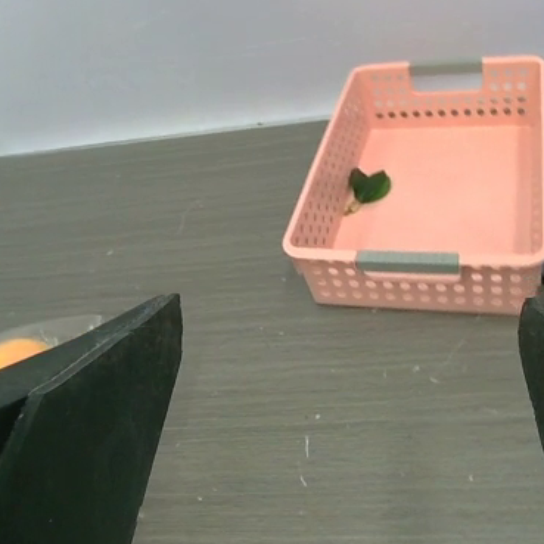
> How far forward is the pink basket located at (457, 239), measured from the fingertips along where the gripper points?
27.2 cm
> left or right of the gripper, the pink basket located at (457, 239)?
Right
